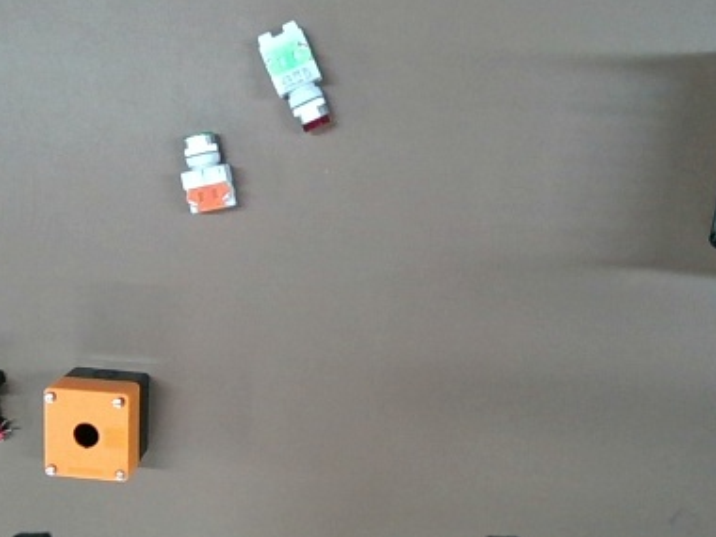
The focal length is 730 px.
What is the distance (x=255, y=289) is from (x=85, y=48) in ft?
0.808

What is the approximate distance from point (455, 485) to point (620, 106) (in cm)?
35.5

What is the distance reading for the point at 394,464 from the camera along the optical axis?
65.7cm

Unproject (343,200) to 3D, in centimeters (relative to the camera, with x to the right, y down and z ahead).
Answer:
(-1.3, -5.7, 62.4)

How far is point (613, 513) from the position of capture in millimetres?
665

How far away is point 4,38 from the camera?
1.971 feet

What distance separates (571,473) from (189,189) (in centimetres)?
41.9

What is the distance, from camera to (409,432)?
65.3 centimetres

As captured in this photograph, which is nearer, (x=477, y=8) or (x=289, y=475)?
(x=477, y=8)

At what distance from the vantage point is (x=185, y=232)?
2.054 ft

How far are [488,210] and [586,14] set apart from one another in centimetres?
17.3

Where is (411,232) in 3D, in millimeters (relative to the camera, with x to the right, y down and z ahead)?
(45, -30, 628)

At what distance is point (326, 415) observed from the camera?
65.0 cm

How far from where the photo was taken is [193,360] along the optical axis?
0.642m

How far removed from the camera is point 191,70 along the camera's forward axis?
0.607 m

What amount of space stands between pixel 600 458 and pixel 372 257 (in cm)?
27.4

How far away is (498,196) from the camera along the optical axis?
2.048 ft

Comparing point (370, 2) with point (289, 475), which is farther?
point (289, 475)

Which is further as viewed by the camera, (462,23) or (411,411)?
(411,411)

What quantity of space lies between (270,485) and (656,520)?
35.3cm

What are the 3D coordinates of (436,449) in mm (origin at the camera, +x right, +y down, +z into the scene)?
(70, 163, 655)
